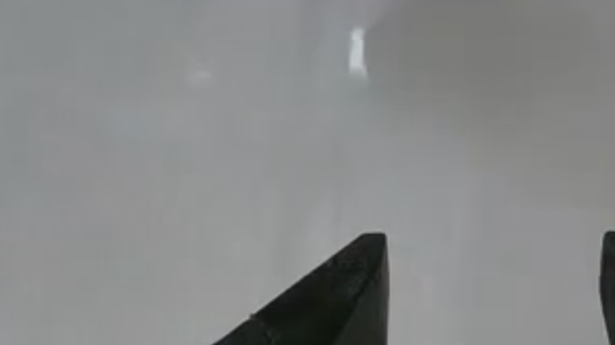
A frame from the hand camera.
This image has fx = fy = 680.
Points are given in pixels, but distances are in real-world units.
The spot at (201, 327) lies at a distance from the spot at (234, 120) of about 7.8 centimeters.
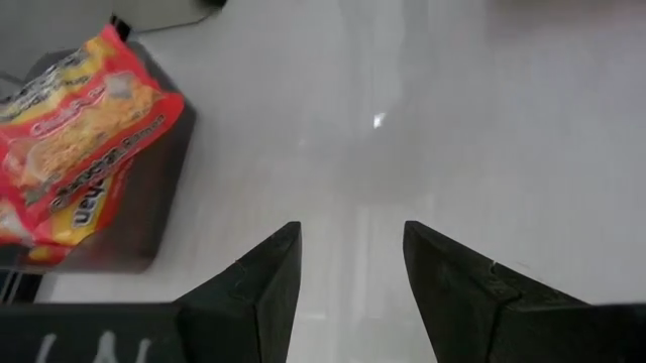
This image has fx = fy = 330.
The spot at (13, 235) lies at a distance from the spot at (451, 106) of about 33.9 centimeters.
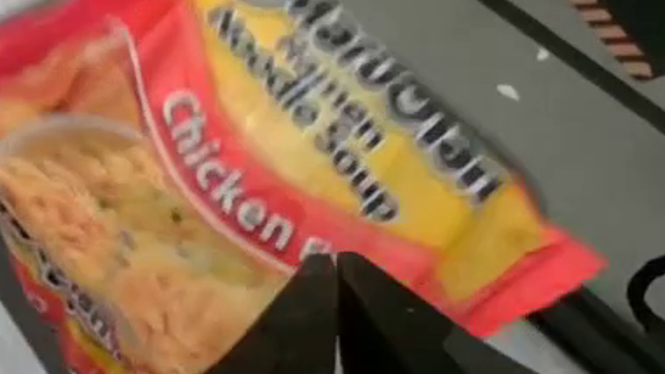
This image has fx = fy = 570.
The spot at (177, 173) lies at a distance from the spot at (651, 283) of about 120.0 centimeters.
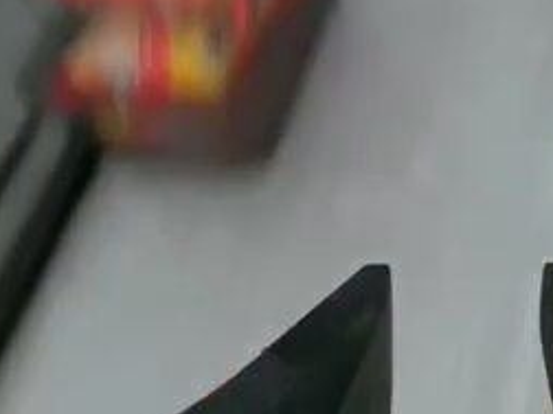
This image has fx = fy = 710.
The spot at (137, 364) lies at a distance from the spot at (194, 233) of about 7.7 centimeters.
